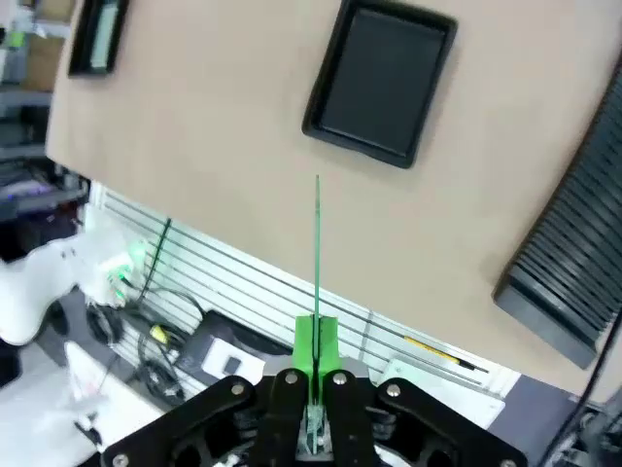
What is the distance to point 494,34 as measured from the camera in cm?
32.6

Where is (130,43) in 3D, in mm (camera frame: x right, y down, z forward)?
(-314, -345, 476)

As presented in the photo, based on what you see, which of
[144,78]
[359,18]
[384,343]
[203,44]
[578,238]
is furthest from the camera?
[384,343]

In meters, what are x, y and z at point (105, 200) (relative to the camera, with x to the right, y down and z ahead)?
(-0.504, -0.101, 0.745)

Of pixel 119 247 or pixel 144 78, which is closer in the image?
pixel 144 78

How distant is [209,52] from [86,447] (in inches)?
61.15

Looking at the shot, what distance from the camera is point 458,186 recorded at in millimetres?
388

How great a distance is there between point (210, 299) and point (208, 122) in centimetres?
38.8

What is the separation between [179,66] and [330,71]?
0.811 feet

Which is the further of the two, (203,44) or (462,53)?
(203,44)

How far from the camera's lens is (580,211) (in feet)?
1.065

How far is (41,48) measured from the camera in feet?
3.838

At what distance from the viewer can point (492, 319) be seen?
1.339 ft

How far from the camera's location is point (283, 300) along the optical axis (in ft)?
2.156

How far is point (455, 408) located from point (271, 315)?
0.409m

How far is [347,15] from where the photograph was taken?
353 millimetres

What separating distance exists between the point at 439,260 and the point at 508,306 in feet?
0.346

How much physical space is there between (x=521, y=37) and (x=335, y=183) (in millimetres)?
309

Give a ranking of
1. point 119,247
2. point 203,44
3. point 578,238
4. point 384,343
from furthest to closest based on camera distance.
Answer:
point 119,247, point 384,343, point 203,44, point 578,238

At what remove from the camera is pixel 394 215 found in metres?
0.421

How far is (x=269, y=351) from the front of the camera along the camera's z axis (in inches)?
26.50

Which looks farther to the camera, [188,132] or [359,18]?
[188,132]

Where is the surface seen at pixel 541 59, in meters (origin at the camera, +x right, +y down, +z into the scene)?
(0.281, -0.222, 0.314)
